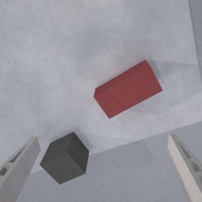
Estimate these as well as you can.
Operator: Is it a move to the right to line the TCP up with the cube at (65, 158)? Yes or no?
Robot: no
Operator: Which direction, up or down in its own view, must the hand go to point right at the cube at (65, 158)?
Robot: Go down.
